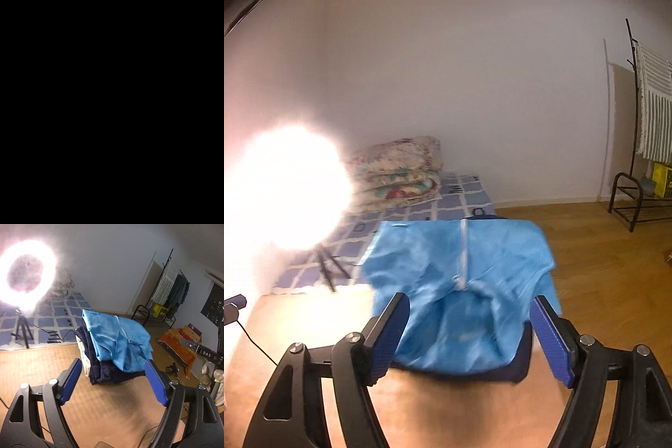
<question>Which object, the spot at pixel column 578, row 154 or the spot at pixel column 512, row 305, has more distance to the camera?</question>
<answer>the spot at pixel column 578, row 154</answer>
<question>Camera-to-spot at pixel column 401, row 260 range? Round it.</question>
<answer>15 in</answer>
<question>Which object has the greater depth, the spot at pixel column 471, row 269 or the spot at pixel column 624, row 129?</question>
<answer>the spot at pixel column 624, row 129</answer>
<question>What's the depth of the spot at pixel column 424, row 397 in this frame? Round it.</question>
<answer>11 in</answer>
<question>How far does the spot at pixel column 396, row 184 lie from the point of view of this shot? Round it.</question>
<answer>40 in</answer>
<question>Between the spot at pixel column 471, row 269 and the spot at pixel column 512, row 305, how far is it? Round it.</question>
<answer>4 in</answer>
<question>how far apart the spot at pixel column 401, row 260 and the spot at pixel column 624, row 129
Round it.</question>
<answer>87 in</answer>
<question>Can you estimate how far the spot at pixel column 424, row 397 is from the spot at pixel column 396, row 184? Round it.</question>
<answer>36 in</answer>
